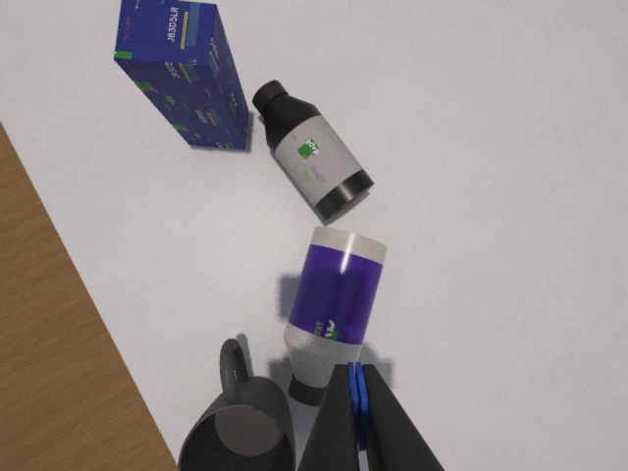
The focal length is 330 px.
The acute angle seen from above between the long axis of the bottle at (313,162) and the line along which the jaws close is 53 deg.
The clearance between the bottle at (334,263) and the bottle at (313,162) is 0.8 centimeters.
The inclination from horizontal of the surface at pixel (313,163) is 22 deg.
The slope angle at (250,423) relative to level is 0 deg.
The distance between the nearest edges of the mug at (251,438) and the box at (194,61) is 16.3 centimeters.
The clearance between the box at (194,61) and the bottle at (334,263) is 9.8 centimeters.
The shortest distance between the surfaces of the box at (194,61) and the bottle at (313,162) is 0.7 centimeters.
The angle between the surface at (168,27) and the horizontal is 0 deg.
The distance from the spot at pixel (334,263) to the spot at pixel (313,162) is 8.1 centimeters.
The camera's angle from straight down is 6 deg.
